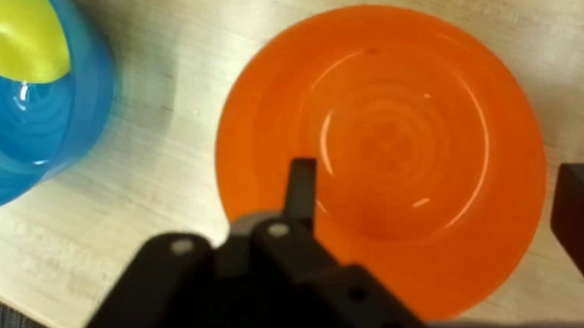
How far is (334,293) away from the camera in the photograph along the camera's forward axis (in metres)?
0.093

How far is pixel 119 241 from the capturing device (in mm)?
301

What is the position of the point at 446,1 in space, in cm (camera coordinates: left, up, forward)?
(-6.7, 7.0, 23.8)

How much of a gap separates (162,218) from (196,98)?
63mm

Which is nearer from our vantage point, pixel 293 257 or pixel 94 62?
pixel 293 257

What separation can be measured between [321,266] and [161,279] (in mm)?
28

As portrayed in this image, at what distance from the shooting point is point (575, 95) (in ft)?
0.738

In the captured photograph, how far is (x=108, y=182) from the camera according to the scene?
300mm

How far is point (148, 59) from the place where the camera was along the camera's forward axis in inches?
11.30

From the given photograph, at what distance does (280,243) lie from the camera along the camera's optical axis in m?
0.116

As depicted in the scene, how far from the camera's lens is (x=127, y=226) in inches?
11.77

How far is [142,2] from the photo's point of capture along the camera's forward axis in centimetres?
28.5

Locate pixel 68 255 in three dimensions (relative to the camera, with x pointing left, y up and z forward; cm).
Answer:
(11.6, -4.7, 31.2)

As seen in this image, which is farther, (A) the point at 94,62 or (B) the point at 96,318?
(A) the point at 94,62

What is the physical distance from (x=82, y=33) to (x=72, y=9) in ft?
0.039

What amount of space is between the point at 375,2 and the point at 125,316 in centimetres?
19.2

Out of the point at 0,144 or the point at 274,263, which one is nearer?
the point at 274,263

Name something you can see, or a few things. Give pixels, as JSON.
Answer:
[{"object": "orange bowl", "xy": [392, 111]}]
